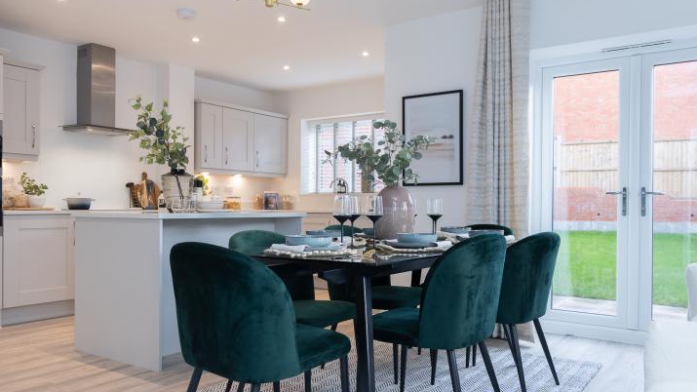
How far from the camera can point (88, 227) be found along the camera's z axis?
361cm

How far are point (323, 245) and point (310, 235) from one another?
342 mm

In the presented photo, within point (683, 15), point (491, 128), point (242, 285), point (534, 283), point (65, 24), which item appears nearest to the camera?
point (242, 285)

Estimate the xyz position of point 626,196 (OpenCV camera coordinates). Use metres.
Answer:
(2.01, 0.00, 3.88)

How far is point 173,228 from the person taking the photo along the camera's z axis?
3450 millimetres

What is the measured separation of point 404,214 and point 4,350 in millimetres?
2937

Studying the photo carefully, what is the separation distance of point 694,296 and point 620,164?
1647 millimetres

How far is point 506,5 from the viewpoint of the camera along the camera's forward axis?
13.4ft

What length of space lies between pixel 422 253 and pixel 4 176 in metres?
4.36

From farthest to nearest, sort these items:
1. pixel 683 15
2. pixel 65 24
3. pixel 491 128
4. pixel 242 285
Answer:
pixel 65 24 > pixel 491 128 > pixel 683 15 > pixel 242 285

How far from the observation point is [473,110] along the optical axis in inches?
167

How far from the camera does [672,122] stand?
3.74 metres

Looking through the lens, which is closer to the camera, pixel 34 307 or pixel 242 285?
pixel 242 285

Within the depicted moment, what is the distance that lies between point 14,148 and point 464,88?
3.93 m

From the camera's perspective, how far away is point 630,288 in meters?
3.85

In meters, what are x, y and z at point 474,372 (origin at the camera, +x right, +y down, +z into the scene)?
(0.73, 1.03, 3.12)

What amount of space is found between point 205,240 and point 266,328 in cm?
210

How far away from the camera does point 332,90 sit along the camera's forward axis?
7140 millimetres

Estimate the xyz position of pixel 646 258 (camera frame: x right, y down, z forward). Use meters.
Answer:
(2.13, 0.45, 3.80)

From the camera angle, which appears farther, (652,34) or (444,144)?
(444,144)

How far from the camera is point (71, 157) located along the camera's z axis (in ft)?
18.2

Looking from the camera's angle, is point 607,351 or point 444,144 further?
point 444,144

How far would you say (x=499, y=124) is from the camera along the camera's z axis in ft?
13.5
